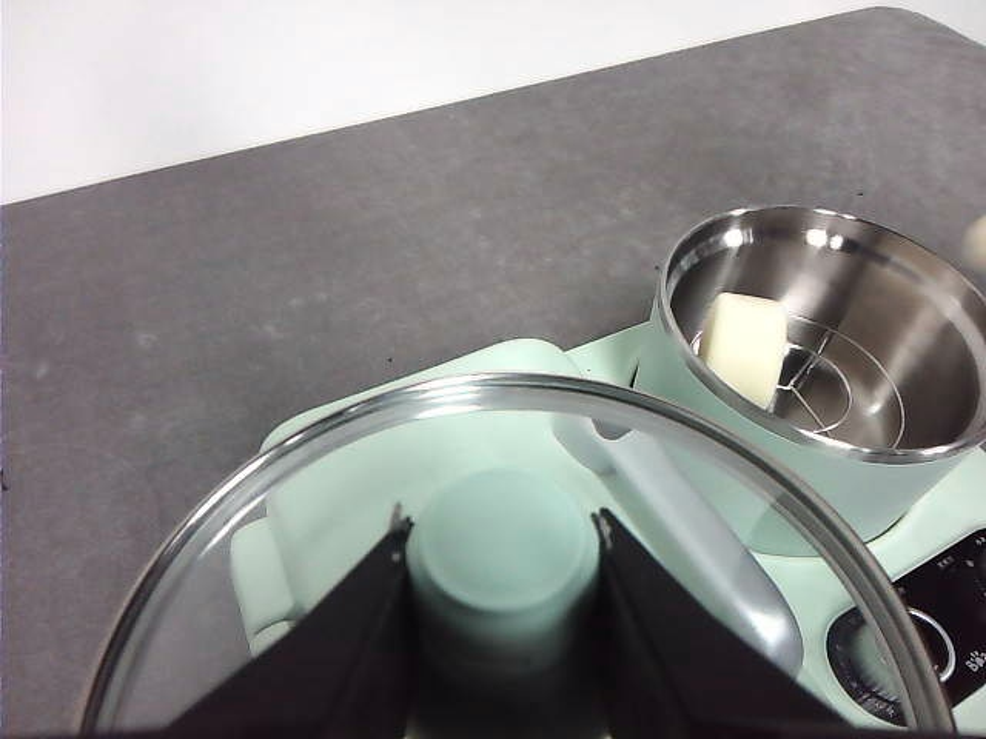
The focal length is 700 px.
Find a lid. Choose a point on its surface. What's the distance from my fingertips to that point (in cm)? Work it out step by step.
Where the fingertips would meet: pixel (504, 511), depth ≈ 13.3 cm
Lid: pixel (535, 501), depth ≈ 11.1 cm
Ahead = object depth − fingertip depth = 11.1 − 13.3 = -2.2 cm
Right of the fingertips ≈ 0.5 cm
Down from the fingertips ≈ -0.6 cm
Straight-line distance = √(ahead² + right² + down²) = √((-2.2)² + 0.5² + (-0.6)²) = 2.3 cm
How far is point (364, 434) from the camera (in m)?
0.174
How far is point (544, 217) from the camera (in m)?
0.584
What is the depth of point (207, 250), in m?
0.539
